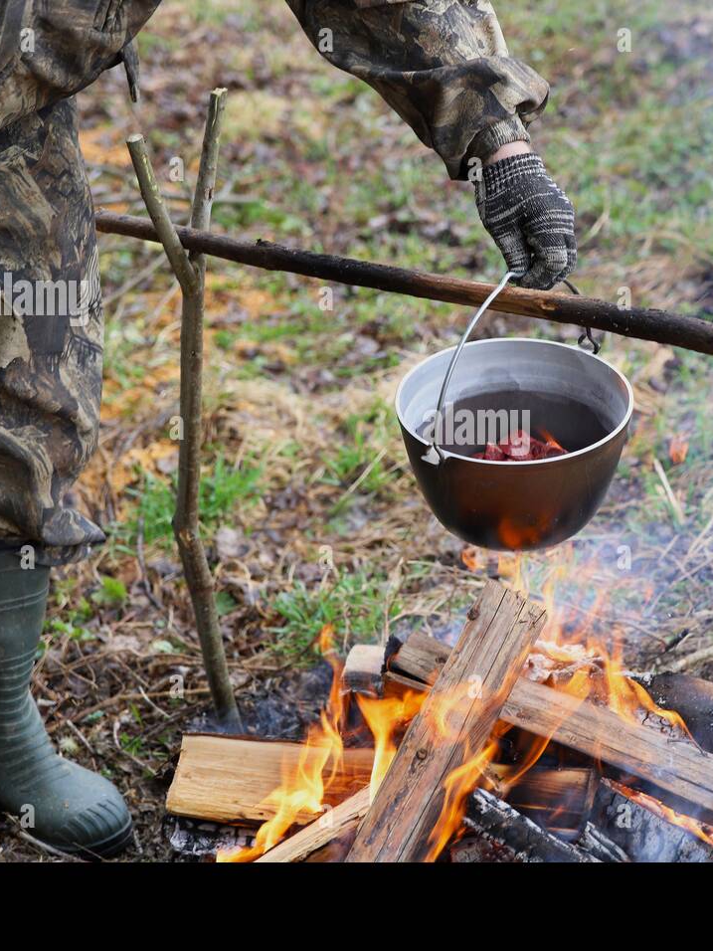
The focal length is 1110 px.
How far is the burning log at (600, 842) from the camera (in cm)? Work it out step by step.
Edges: (585, 825), (629, 861)
Real size ≈ 12.9 cm
Size in the image = sqrt((629 - 585)^2 + (861 - 825)^2) = 57 px
Distance = focal length * real size / size in the image = 1110 * 12.9 / 57 = 251.2 cm
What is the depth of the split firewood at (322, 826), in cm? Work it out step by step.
Edges: (259, 862), (370, 788)
Real size ≈ 31.7 cm
Size in the image = sqrt((370 - 259)^2 + (862 - 788)^2) = 133 px
Distance = focal length * real size / size in the image = 1110 * 31.7 / 133 = 264.6 cm
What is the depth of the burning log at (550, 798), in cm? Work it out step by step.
Edges: (501, 796), (595, 796)
Real size ≈ 22.2 cm
Size in the image = 595 - 501 = 94 px
Distance = focal length * real size / size in the image = 1110 * 22.2 / 94 = 262.1 cm
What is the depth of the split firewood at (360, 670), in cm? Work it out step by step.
Edges: (368, 644), (368, 696)
Real size ≈ 14.8 cm
Size in the image = 696 - 644 = 52 px
Distance = focal length * real size / size in the image = 1110 * 14.8 / 52 = 315.9 cm
